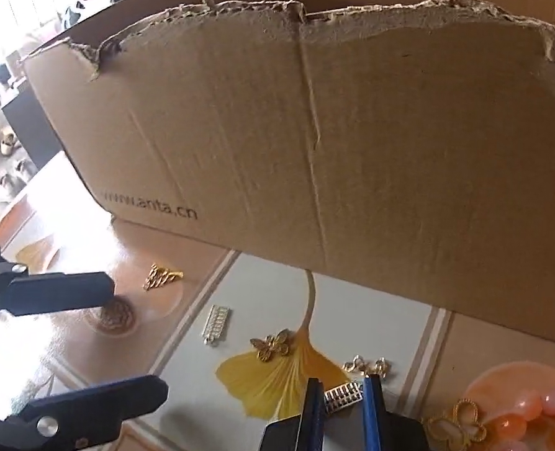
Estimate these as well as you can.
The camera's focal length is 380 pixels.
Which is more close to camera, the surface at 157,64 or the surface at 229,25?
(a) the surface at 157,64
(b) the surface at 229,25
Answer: (b) the surface at 229,25
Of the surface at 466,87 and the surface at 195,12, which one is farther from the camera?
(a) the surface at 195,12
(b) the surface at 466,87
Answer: (a) the surface at 195,12
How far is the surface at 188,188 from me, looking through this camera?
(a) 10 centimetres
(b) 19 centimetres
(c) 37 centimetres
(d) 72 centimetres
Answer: (b) 19 centimetres
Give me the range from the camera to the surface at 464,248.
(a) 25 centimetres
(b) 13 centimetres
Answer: (b) 13 centimetres
